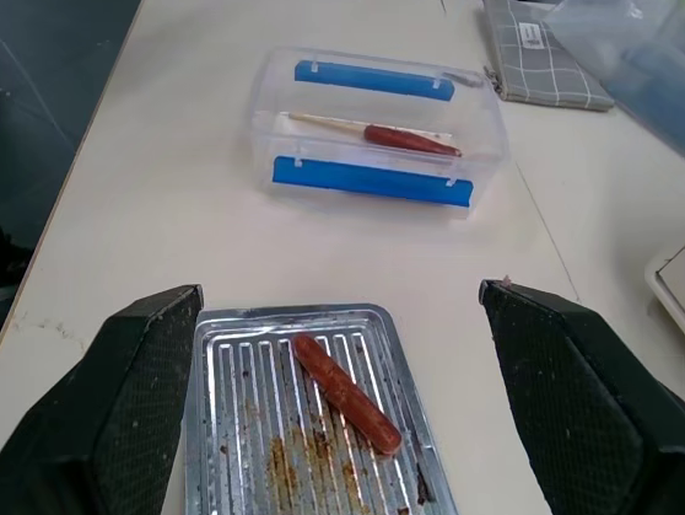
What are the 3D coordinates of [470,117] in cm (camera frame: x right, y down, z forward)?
(12.9, -14.2, 49.9)

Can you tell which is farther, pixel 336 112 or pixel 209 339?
pixel 336 112

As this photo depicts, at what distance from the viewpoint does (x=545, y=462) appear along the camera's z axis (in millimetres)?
77

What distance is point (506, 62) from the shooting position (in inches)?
23.83

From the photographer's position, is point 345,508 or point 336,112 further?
point 336,112

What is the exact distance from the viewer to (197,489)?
247 millimetres

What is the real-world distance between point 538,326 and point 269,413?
23.0 centimetres

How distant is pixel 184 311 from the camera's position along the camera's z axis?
90 millimetres

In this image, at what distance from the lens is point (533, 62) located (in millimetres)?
613

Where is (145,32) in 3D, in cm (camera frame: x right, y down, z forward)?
(-23.6, -26.9, 57.0)

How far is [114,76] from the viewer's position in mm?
498

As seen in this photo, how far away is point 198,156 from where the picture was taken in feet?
1.399

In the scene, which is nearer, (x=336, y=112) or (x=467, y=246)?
(x=467, y=246)

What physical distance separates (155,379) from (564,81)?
64.6 cm

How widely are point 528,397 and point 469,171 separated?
32.3 cm

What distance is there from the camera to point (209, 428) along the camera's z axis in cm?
27.0

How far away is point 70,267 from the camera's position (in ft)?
1.098

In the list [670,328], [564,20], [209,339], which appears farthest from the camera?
[564,20]

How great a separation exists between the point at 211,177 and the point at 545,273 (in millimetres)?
285

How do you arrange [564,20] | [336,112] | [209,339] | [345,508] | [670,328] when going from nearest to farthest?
[345,508] → [209,339] → [670,328] → [336,112] → [564,20]

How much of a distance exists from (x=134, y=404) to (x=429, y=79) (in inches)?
18.38

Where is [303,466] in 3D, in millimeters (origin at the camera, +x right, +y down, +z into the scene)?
(-21, 115, 266)

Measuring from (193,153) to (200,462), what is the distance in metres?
0.274
